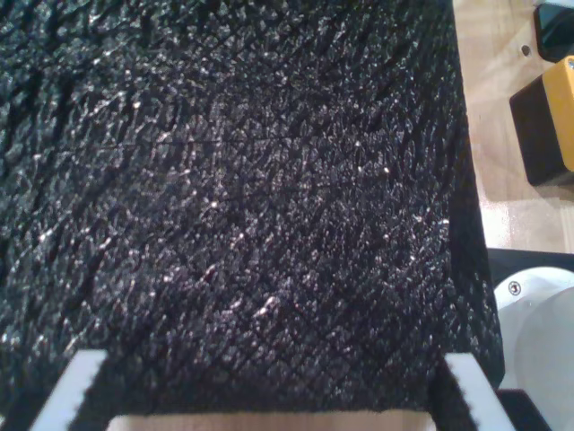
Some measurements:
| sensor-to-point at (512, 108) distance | 38.2 centimetres |
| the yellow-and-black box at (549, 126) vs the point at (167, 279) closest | the point at (167, 279) |
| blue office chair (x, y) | no blue office chair in this image |
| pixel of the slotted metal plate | not in this picture |
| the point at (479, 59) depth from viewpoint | 38.6 centimetres |
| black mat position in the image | (233, 197) |
